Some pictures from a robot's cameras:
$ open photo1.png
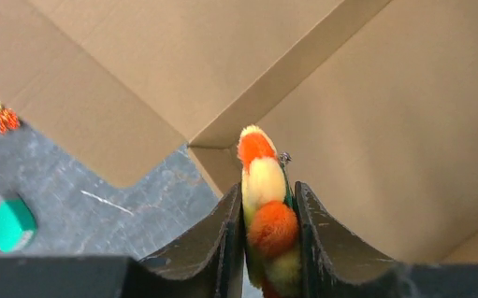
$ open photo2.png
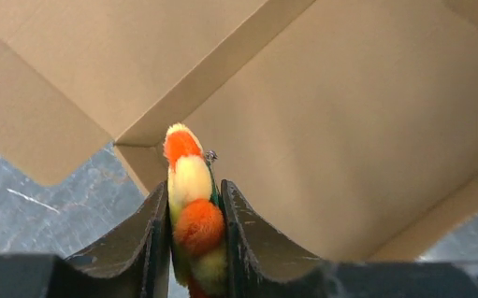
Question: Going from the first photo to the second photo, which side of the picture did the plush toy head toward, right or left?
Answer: Left.

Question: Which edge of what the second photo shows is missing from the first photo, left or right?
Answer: Right.

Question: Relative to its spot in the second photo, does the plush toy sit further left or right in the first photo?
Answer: Right.

